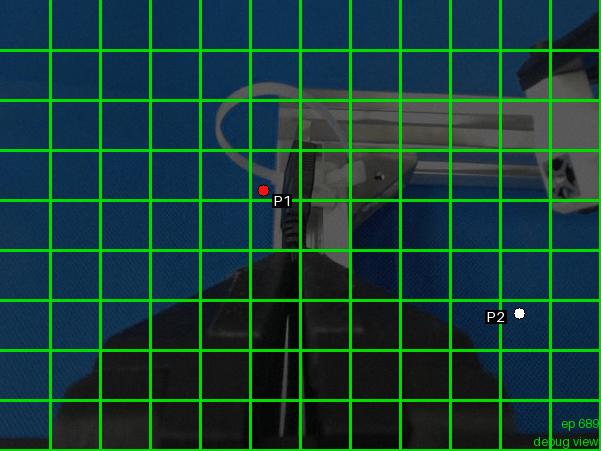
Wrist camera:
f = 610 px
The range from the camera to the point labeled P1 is 0.271 m.
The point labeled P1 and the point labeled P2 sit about 0.119 m from each other.
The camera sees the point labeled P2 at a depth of 0.247 m.
